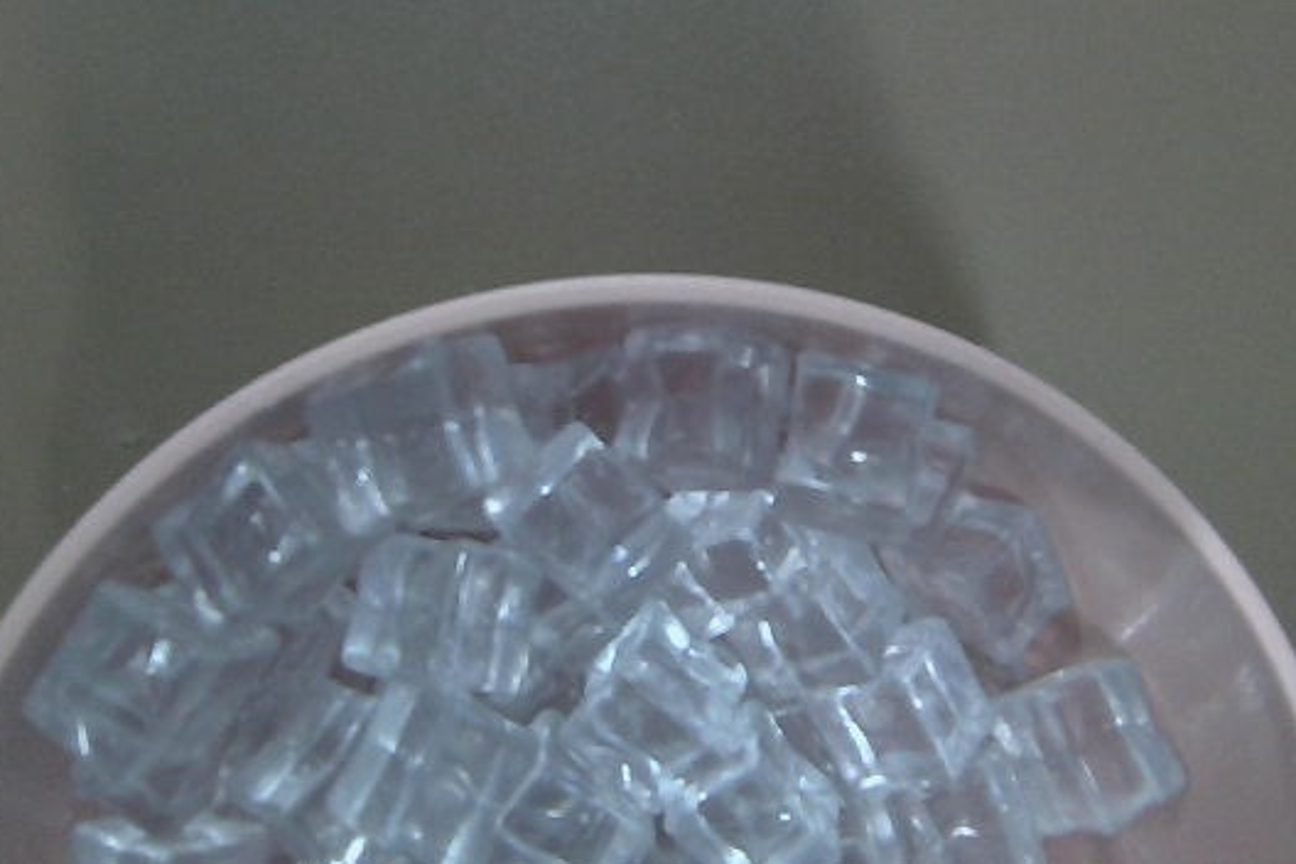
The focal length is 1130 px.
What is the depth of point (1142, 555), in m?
0.171
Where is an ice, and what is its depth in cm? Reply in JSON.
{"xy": [1081, 740], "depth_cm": 19.7}
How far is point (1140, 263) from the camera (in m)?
0.249
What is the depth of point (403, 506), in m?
0.169
